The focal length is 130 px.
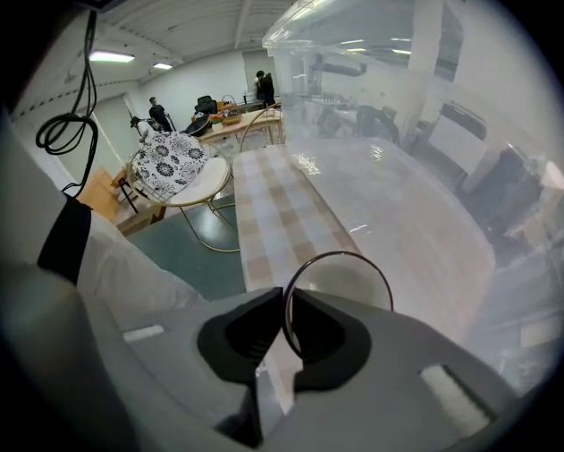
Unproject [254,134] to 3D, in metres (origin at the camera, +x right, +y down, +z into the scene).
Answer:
(-0.709, -2.283, 2.957)

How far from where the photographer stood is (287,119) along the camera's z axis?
33.0 cm

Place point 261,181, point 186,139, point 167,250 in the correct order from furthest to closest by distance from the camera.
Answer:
1. point 167,250
2. point 186,139
3. point 261,181

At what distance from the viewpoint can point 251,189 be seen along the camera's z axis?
0.283m

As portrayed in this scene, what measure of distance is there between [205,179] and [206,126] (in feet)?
3.791

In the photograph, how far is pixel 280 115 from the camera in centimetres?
138.8

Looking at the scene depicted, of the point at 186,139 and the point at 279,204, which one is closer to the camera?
the point at 279,204

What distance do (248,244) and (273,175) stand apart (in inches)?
7.13

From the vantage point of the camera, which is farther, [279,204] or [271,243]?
[279,204]

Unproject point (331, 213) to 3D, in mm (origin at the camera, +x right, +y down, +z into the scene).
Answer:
(89, -23, 234)

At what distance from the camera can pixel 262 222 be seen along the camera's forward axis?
0.758 ft

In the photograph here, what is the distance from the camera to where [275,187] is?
282mm

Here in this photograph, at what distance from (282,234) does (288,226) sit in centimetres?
1.9

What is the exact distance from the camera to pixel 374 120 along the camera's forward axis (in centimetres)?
34.7

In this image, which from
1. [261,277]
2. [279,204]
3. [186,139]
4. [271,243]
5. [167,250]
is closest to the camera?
[261,277]

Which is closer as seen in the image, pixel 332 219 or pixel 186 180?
pixel 332 219

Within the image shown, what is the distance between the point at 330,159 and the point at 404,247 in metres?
0.280

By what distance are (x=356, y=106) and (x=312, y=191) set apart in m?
0.354

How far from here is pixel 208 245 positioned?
95.0 centimetres

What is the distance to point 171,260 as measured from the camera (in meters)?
0.906

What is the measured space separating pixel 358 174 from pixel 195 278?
42.44 inches

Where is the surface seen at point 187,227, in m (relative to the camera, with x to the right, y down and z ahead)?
(-0.838, 0.019, 1.058)

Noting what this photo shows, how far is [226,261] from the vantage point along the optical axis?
87.4 cm
